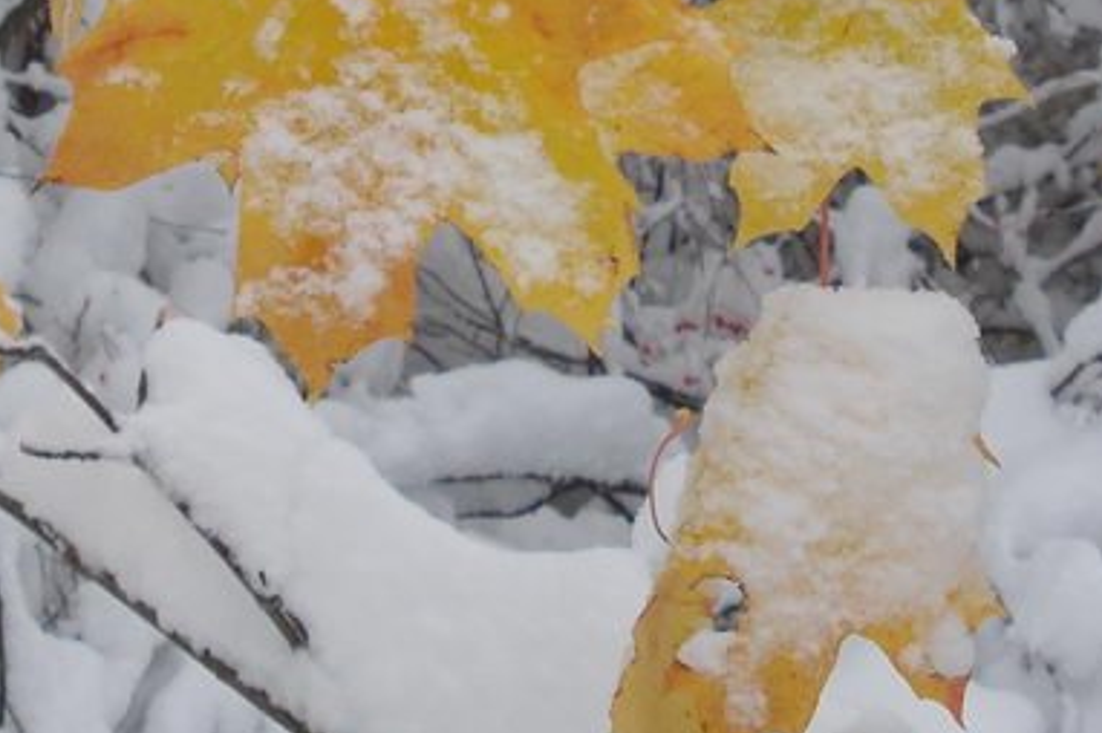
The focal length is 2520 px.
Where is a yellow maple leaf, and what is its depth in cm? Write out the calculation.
Location: (390, 85)
Edges: (79, 44), (742, 131)
Size in the image = √((742 − 79)² + (131 − 44)²) = 669 px
True size ≈ 12.8 cm
Distance = focal length × true size / size in the image = 2520 × 12.8 / 669 = 48.2 cm
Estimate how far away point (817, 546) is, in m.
0.49
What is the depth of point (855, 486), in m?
0.49
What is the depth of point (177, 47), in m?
0.49
